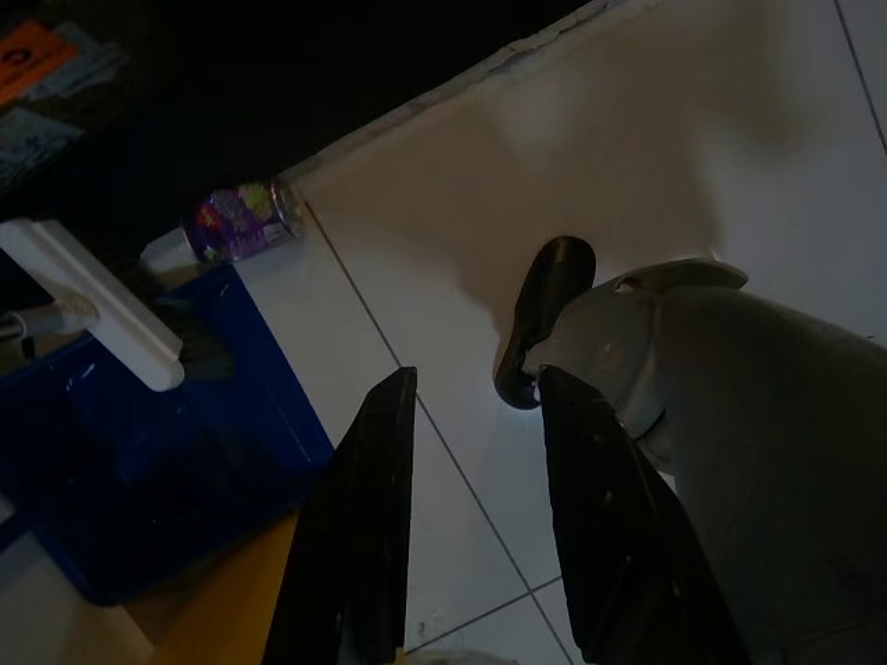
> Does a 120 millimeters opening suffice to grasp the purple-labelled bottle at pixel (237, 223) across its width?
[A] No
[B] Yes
B
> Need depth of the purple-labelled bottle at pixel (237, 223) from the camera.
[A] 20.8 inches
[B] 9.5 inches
A
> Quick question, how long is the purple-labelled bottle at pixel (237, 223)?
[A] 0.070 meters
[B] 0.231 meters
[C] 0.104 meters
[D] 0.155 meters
C
